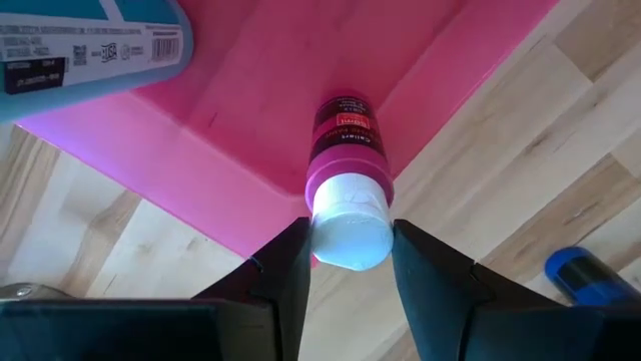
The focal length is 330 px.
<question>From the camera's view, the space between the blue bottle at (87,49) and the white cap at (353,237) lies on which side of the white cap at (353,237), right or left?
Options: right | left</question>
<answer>left</answer>
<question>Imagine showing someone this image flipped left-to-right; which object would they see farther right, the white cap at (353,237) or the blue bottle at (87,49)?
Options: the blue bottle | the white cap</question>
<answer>the blue bottle</answer>
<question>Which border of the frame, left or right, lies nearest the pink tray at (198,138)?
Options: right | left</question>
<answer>left</answer>
